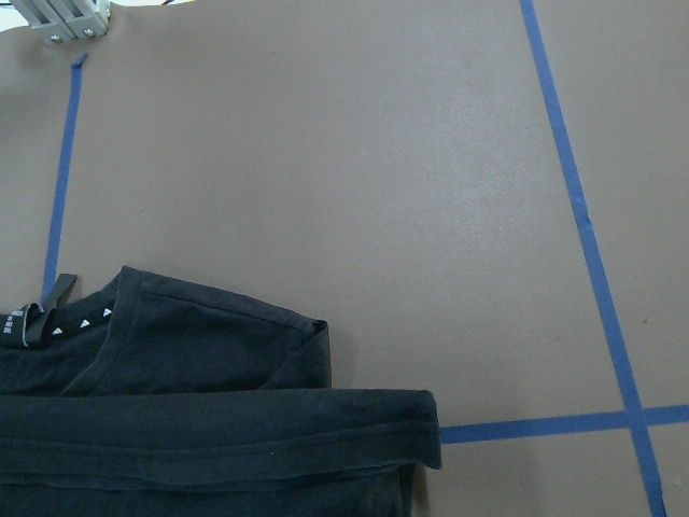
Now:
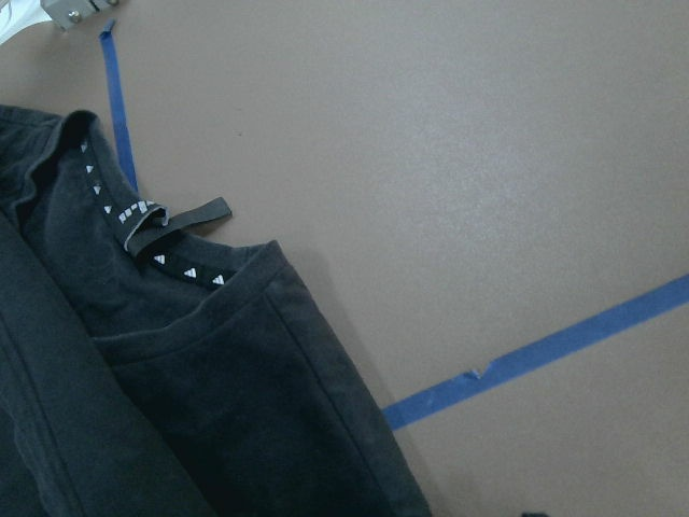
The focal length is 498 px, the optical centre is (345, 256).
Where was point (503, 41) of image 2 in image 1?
[343, 210]
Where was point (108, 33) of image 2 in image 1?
[78, 66]
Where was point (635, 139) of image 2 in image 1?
[379, 330]
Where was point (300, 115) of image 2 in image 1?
[188, 214]
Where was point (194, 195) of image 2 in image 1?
[95, 252]
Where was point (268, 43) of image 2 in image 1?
[191, 133]
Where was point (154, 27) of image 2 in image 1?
[115, 74]
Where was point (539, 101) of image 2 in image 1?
[340, 273]
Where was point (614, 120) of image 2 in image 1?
[375, 309]
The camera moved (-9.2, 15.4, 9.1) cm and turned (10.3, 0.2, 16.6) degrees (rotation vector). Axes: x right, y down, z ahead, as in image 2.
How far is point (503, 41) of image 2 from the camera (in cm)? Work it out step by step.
In image 1: (343, 210)
Lens distortion: small
Corrected for the turn = (343, 210) rotated by (-10.3, -0.2, -16.6) degrees = (341, 301)
Shift in y = 301 - 41 = 260 px
Pixels from centre = 301 - 256 = 45 px
Depth = (focal length * move down - pixels from centre * move ahead) / shift = (498 * 15.4 - 45 * 9.1) / 260 = (7669.2 - 409.5) / 260 = 7259.7 / 260 = 27.9 cm
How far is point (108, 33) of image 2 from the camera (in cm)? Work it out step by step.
In image 1: (78, 66)
Lens distortion: small
Corrected for the turn = (78, 66) rotated by (-10.3, -0.2, -16.6) degrees = (56, 241)
Shift in y = 241 - 33 = 208 px
Pixels from centre = 241 - 256 = -15 px
Depth = (focal length * move down - pixels from centre * move ahead) / shift = (498 * 15.4 - (-15) * 9.1) / 208 = (7669.2 - (-136.5)) / 208 = 7805.7 / 208 = 37.5 cm
